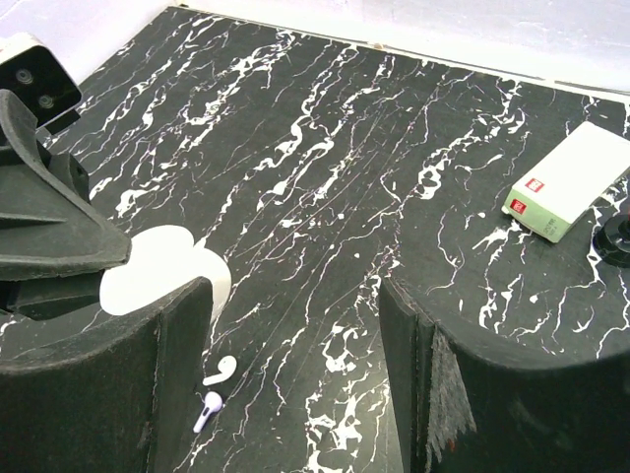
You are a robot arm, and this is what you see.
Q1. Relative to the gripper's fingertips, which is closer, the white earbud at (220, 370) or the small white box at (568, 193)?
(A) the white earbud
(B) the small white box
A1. A

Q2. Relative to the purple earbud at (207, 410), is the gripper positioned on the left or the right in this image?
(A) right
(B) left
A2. A

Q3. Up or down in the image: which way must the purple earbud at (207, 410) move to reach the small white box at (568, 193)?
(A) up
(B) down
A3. A

